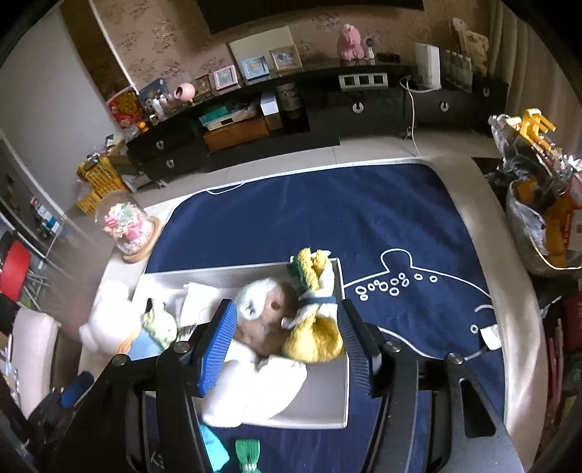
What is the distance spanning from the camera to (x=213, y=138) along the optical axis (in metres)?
1.129

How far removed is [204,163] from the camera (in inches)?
47.76

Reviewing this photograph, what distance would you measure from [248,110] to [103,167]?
136.8 cm

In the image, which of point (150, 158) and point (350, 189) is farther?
point (150, 158)

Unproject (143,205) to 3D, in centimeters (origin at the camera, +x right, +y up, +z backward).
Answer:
(-99.9, 29.2, -134.4)

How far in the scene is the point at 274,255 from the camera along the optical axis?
1.049 feet

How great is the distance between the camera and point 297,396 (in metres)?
0.202

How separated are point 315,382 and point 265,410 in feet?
0.229

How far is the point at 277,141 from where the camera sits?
108.6cm

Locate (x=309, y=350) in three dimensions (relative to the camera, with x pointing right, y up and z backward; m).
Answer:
(0.023, -0.092, -0.182)

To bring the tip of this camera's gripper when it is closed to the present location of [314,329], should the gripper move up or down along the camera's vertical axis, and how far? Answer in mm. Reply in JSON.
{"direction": "down", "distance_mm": 42}

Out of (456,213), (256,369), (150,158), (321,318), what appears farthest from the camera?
(150,158)

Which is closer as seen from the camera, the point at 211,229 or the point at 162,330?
the point at 162,330

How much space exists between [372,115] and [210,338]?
45.84 inches

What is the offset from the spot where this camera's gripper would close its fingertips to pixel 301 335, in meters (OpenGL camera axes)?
(0.013, -0.039, -0.048)

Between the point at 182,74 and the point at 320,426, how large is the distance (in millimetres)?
1763

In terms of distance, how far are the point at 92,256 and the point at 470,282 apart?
214.1 centimetres

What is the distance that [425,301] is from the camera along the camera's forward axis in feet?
0.722

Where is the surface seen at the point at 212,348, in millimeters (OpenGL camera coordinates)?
(-29, -41, -81)

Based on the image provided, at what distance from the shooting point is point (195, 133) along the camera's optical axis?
1054 millimetres

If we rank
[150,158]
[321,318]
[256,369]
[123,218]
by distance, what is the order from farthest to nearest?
[150,158] > [123,218] > [321,318] > [256,369]

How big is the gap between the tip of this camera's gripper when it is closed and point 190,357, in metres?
0.068

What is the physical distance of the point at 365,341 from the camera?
0.079 metres

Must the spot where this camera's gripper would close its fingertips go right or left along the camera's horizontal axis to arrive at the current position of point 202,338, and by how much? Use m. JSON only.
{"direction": "left", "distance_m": 0.036}

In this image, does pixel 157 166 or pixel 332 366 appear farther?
pixel 157 166

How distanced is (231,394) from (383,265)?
0.225 meters

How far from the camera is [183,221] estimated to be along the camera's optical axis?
419mm
